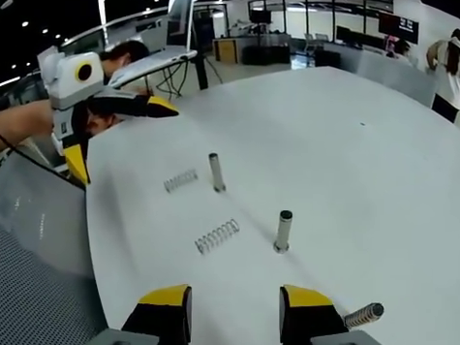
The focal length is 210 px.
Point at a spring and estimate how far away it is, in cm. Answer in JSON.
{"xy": [216, 236], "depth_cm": 23.4}
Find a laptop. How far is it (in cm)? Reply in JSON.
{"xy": [177, 51], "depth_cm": 49.3}
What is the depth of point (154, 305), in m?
0.080
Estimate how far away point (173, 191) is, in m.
0.298
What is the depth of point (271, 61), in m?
4.030
